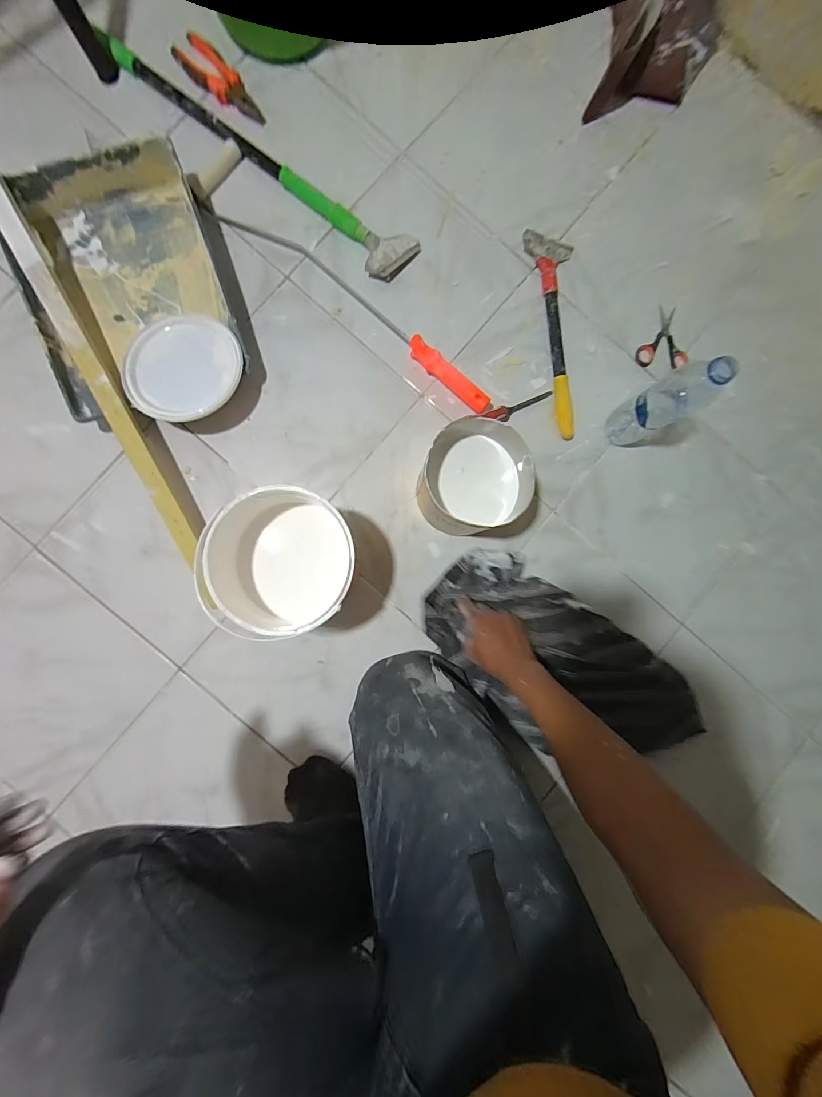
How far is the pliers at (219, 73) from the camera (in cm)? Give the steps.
Opposite edges: (186, 36), (265, 123)
Actual size parallel to the image plane ≈ 19.5 cm
Apparent size = sqrt((265 - 186)^2 + (123 - 36)^2) = 118 px
Focal length ≈ 420 px
Distance from the camera = focal length * actual size / apparent size = 420 * 19.5 / 118 = 69.4 cm
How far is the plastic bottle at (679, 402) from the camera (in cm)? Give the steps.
Opposite edges: (608, 442), (736, 361)
Actual size parallel to the image plane ≈ 22.1 cm
Apparent size = sqrt((736 - 608)^2 + (442 - 361)^2) = 151 px
Distance from the camera = focal length * actual size / apparent size = 420 * 22.1 / 151 = 61.5 cm
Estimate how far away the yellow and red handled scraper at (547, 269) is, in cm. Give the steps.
Opposite edges: (533, 230), (573, 438)
Actual size parallel to the image plane ≈ 35.8 cm
Apparent size = sqrt((573 - 533)^2 + (438 - 230)^2) = 212 px
Distance from the camera = focal length * actual size / apparent size = 420 * 35.8 / 212 = 70.9 cm
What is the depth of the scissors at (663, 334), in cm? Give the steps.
Opposite edges: (672, 309), (672, 369)
Actual size parallel to the image plane ≈ 10.6 cm
Apparent size = 369 - 309 = 60 px
Distance from the camera = focal length * actual size / apparent size = 420 * 10.6 / 60 = 74.2 cm
